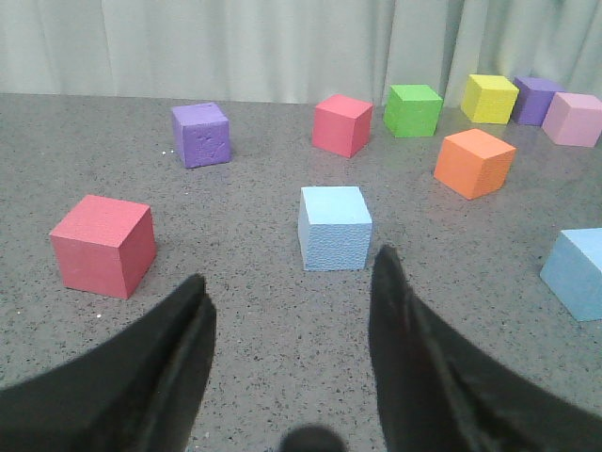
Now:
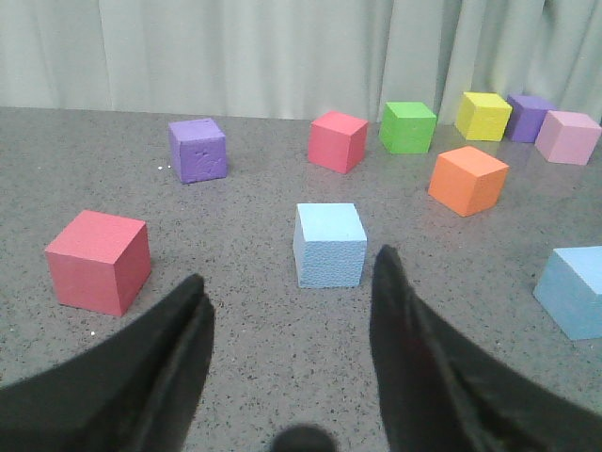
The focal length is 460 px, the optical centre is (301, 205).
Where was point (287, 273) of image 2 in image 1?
[292, 256]
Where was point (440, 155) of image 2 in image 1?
[446, 138]
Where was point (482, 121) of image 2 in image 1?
[488, 104]
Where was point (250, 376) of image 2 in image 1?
[256, 356]
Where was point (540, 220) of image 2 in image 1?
[547, 203]
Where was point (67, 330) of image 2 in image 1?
[73, 312]
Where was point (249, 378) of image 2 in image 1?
[255, 358]
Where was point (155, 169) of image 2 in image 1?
[159, 154]
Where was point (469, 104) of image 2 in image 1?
[475, 87]
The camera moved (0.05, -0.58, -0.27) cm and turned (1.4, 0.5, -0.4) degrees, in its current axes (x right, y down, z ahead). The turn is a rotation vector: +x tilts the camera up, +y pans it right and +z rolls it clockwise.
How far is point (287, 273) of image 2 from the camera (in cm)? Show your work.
Same point in image 1: (292, 256)
Lens distortion: small
Corrected for the turn = (292, 256) rotated by (-1.4, -0.5, 0.4) degrees = (288, 267)
Parallax in y = 267 - 273 = -6 px, too small to triangulate
Depth ≈ 46.0 cm
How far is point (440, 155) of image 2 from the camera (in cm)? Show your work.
Same point in image 1: (446, 138)
Lens distortion: small
Corrected for the turn = (446, 138) rotated by (-1.4, -0.5, 0.4) degrees = (442, 151)
Parallax in y = 151 - 155 = -4 px, too small to triangulate
Depth ≈ 57.5 cm
